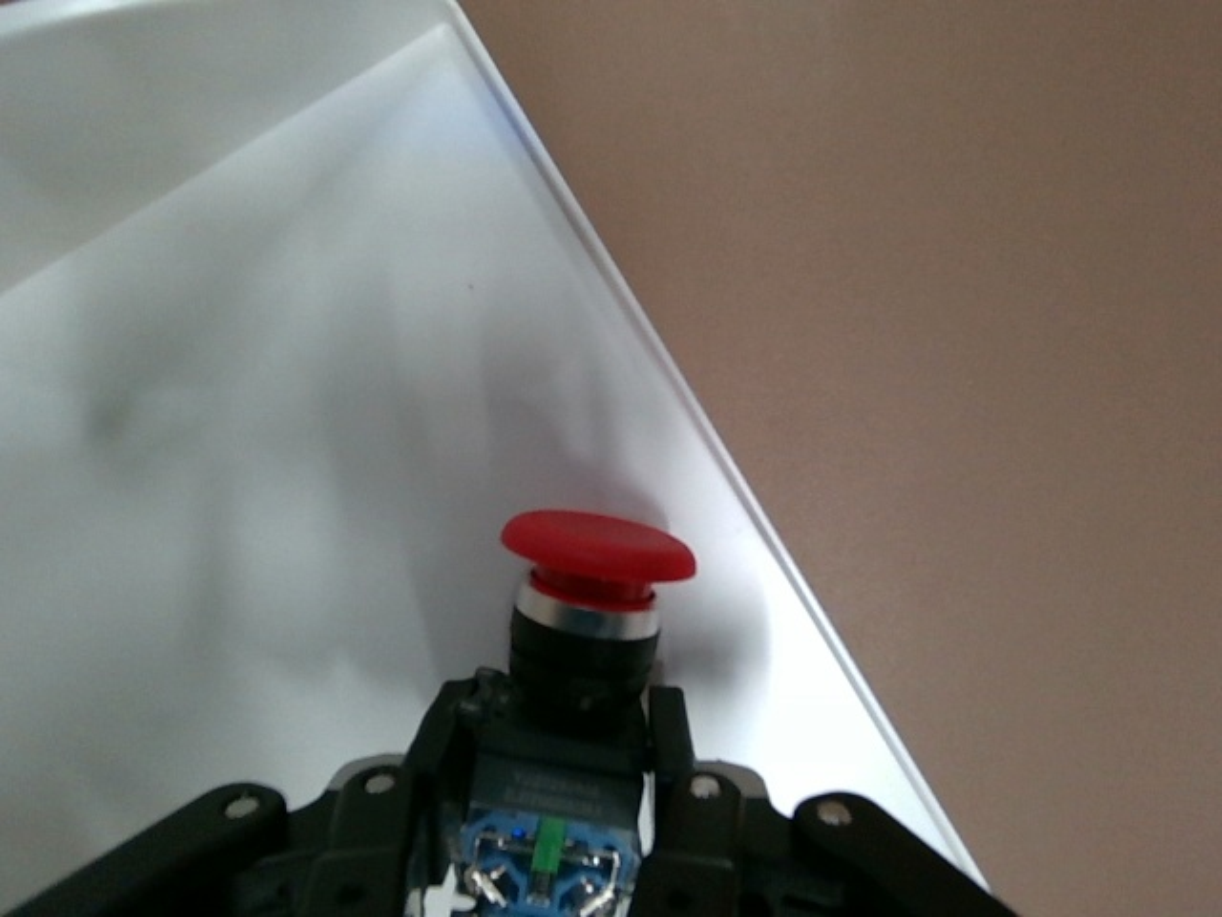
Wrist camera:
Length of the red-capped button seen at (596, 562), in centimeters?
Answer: 3.6 centimeters.
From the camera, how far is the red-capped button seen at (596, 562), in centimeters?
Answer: Roughly 14.1 centimeters.
